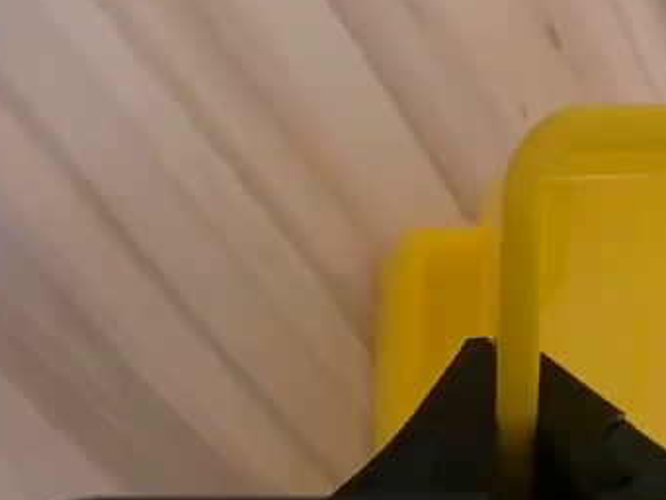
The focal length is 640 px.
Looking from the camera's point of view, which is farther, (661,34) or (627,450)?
(661,34)

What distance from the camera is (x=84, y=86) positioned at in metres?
0.196

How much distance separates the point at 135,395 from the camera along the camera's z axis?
20.6 cm

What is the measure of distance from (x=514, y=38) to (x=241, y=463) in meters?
0.175

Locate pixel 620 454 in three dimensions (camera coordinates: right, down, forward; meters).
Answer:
(0.030, 0.021, 0.062)

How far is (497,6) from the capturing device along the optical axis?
21.9 cm

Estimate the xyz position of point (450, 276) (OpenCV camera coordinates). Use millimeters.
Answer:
(40, 9, 211)

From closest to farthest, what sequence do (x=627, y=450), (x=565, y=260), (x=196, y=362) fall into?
1. (x=627, y=450)
2. (x=565, y=260)
3. (x=196, y=362)

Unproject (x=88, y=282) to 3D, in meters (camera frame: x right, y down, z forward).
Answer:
(-0.070, 0.010, 0.201)

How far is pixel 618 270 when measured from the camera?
18.4 cm

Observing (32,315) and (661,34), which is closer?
(32,315)

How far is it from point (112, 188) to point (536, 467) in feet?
0.525

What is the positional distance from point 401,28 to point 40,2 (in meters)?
0.106

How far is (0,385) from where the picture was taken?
19.9 centimetres

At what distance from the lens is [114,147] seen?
0.651 ft

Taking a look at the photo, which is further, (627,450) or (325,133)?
(325,133)

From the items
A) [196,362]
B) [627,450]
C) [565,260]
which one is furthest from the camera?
[196,362]

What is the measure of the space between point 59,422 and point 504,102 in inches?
6.98

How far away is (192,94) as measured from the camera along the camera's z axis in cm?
20.1

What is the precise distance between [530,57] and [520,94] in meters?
0.014

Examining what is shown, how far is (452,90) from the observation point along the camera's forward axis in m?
0.218

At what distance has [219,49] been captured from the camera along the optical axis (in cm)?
20.2

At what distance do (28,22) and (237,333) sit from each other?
0.106 metres
